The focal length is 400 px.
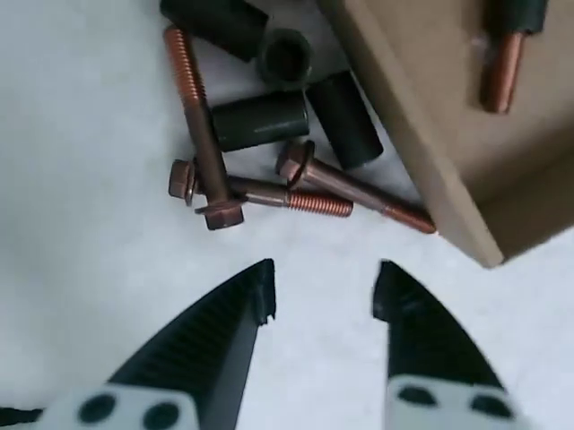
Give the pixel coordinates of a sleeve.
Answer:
[524,14]

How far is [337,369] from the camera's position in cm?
20.0

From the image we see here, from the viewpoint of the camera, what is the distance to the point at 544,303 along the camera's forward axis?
0.649 ft

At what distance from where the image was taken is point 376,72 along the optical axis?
0.114m

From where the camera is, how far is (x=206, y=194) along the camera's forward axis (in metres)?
0.143

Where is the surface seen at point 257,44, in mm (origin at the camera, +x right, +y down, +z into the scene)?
(-13, -58, 137)

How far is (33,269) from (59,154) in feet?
0.168

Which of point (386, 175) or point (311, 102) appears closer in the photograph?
point (311, 102)

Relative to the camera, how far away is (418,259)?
185 mm

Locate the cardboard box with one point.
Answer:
(421, 134)

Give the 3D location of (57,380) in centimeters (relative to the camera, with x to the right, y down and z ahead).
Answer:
(-11.0, 7.6, 18.7)

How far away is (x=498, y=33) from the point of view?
150 millimetres

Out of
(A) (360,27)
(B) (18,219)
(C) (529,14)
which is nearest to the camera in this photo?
(A) (360,27)

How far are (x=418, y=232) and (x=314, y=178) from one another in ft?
0.195

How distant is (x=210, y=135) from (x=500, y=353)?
0.177 m

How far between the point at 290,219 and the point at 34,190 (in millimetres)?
102

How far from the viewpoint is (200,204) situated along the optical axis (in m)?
0.167

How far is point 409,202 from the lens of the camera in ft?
0.572

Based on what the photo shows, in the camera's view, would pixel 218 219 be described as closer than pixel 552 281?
Yes
